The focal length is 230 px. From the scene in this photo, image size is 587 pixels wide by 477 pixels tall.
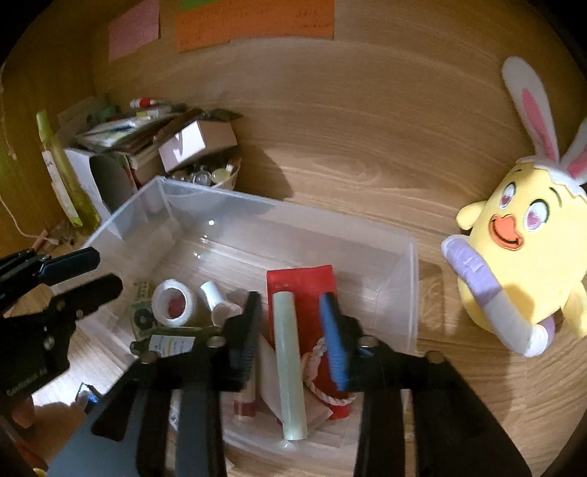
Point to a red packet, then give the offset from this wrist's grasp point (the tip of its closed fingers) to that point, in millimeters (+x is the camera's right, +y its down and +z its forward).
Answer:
(305,286), offset (12, -2, 49)

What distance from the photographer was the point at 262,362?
0.144 m

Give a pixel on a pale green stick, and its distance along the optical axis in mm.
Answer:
(290, 363), 135 mm

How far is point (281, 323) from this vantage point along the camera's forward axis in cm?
15.0

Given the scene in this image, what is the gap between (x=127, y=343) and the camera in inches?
6.28

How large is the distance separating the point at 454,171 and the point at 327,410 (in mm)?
270

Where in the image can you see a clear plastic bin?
(411, 286)

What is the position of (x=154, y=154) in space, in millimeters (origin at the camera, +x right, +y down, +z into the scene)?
(-168, -112, 232)

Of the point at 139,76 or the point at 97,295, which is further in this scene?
the point at 139,76

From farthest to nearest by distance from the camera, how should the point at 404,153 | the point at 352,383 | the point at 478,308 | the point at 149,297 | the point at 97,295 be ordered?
1. the point at 404,153
2. the point at 149,297
3. the point at 478,308
4. the point at 97,295
5. the point at 352,383

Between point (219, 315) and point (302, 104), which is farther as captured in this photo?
point (302, 104)

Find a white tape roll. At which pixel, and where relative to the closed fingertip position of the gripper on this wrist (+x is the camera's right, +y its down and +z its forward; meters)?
[172, 301], offset (-0.098, 0.011, 0.038)

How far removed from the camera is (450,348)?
15.9 centimetres

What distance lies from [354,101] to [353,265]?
169 mm

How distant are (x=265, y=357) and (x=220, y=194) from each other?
13.8cm

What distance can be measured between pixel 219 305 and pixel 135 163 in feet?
0.654

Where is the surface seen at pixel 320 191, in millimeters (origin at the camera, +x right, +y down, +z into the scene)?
(41, -69, 289)

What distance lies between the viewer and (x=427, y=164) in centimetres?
21.1

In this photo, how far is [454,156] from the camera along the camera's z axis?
18.9 centimetres

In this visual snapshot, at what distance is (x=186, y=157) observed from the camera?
223mm

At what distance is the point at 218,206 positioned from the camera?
0.202 metres
